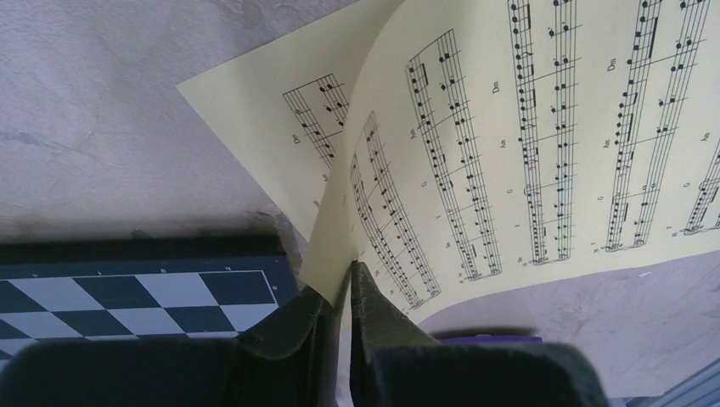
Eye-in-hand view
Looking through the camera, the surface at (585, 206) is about nineteen centimetres away.
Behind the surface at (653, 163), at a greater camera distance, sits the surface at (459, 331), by thirteen centimetres.
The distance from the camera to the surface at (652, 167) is seventeen centimetres.
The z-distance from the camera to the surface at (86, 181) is eighteen centimetres.
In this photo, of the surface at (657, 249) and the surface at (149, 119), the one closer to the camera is the surface at (149, 119).
